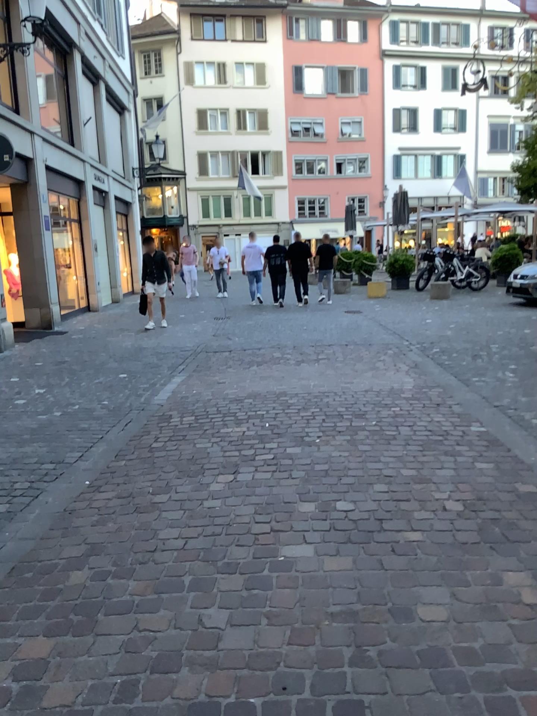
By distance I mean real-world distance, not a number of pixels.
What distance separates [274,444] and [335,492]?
0.96 meters

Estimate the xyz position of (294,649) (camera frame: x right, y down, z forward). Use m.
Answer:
(0.08, 0.96, 1.90)

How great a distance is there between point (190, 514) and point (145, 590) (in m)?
0.70

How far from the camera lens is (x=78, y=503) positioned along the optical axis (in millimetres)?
3260

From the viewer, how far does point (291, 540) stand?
263 centimetres

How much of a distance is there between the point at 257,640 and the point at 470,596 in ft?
2.59

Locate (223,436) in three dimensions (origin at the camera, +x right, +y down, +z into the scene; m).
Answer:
(-0.32, 0.63, 4.31)

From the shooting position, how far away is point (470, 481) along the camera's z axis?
3223 millimetres

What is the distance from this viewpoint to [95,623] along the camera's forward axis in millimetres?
2104

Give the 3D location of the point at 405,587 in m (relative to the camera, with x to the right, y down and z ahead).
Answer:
(0.51, 0.88, 2.20)

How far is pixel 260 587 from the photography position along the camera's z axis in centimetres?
226

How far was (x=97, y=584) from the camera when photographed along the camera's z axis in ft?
7.77

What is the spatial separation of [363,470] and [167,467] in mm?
1224

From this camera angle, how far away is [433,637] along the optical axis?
6.28ft

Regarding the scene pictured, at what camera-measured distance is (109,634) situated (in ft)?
6.68

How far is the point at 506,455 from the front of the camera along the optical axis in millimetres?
3619
